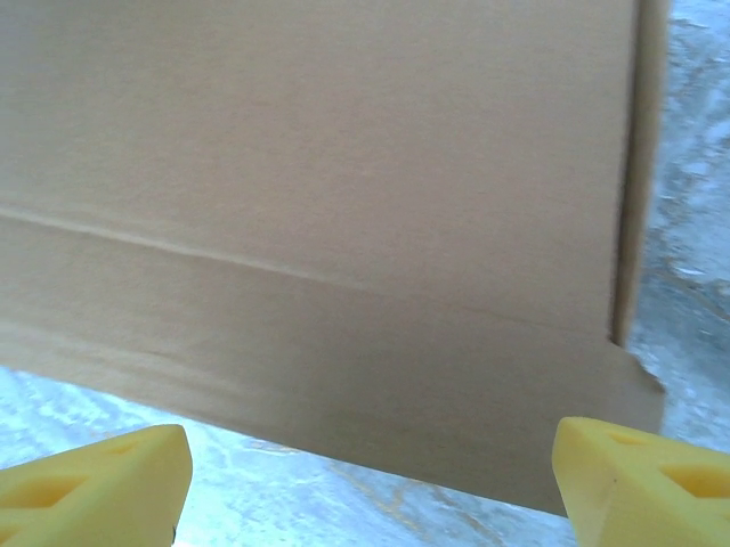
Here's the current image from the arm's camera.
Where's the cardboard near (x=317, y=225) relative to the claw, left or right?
Left

